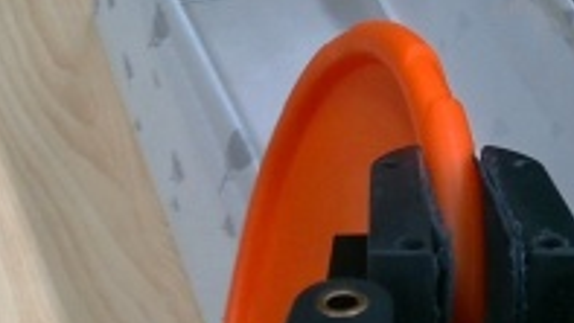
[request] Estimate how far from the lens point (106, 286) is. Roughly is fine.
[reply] 18 inches
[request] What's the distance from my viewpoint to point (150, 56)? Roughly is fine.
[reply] 15 inches
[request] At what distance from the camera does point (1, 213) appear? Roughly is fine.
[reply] 18 inches
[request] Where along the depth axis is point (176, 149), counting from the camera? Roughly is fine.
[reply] 15 inches
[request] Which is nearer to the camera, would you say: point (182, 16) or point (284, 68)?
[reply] point (182, 16)
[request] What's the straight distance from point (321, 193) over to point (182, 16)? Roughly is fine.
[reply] 6 inches
